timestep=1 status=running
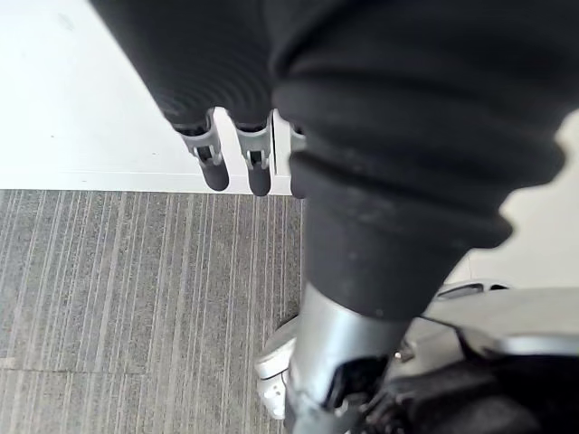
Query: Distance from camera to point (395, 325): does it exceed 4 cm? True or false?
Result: True.
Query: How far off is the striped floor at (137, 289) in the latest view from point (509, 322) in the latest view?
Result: 63.2 cm.
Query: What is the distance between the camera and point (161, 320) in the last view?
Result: 56.1 cm.
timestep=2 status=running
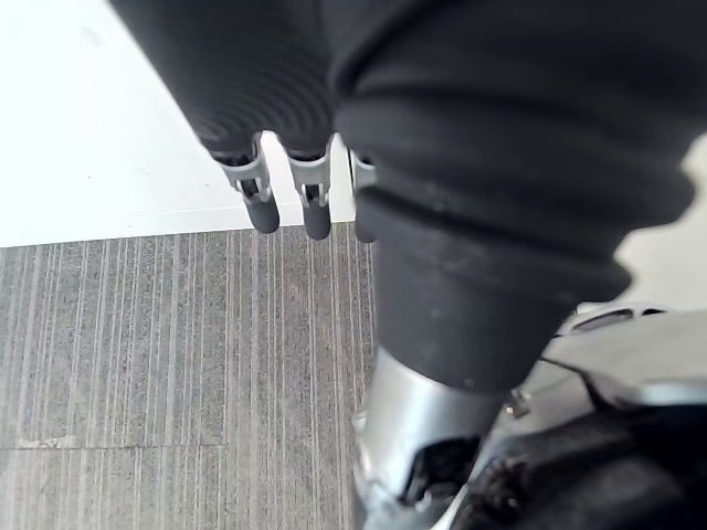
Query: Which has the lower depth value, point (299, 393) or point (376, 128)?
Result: Point (376, 128).
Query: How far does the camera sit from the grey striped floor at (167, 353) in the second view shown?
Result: 59.3 cm.
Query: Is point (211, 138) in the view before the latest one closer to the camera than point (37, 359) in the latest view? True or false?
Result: True.
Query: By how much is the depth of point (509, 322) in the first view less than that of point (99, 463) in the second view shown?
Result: 44.9 cm.
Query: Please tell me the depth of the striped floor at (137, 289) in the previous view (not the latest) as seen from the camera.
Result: 57.1 cm.
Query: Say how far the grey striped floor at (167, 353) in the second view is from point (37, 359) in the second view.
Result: 23.8 cm.
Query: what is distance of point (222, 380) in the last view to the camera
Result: 58.4 cm.
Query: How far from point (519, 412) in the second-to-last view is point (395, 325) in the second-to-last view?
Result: 6.6 cm.
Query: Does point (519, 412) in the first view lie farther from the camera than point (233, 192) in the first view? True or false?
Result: False.
